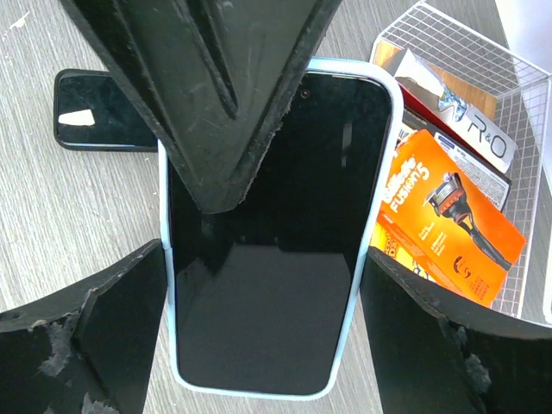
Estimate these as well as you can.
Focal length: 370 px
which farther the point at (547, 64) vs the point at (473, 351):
the point at (547, 64)
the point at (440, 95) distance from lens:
415 millimeters
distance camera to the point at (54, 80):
337 millimeters
